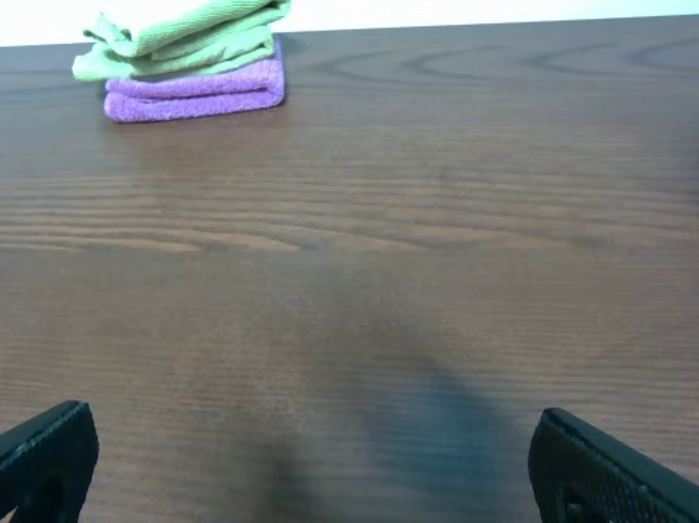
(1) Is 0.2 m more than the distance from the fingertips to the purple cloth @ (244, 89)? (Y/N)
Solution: N
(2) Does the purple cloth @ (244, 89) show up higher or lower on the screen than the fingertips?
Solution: higher
